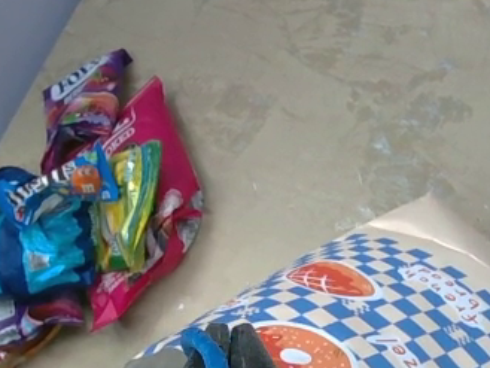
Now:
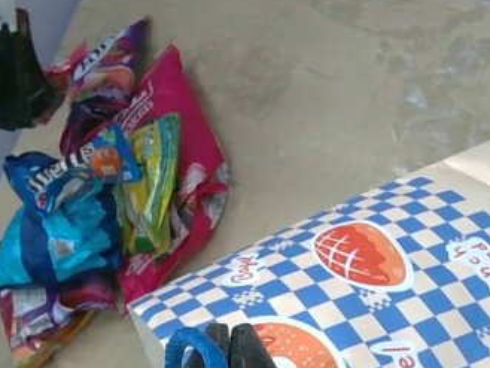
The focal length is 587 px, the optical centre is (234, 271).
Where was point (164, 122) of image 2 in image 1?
[146, 148]
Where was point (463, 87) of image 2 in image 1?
[424, 138]
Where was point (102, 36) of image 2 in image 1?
[84, 61]
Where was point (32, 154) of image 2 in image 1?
[10, 169]
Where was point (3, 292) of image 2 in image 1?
out of view
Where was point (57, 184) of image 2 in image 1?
[37, 198]
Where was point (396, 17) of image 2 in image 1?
[367, 70]
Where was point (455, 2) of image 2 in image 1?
[419, 62]
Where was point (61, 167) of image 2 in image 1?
[42, 182]
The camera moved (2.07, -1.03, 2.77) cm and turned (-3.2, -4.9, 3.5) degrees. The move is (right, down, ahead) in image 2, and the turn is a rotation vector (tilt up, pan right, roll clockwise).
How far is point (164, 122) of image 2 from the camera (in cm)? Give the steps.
Same point in image 1: (146, 148)
Lens distortion: small
Without the rotation = (146, 148) rotated by (3.2, 4.9, -3.5) degrees = (188, 119)
Disparity in x = 188 - 164 = 24 px
Pixels from centre = 188 - 234 = -46 px
Depth = (focal length × move right - pixels from centre × move ahead) / disparity = (587 × 2.07 - (-46) × 2.77) / 24 = (1215.09 - (-127.42)) / 24 = 1342.51 / 24 = 55.9 cm
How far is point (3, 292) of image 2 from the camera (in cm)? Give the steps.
Same point in image 1: out of view, so can't triangulate
Depth ≈ 70.1 cm
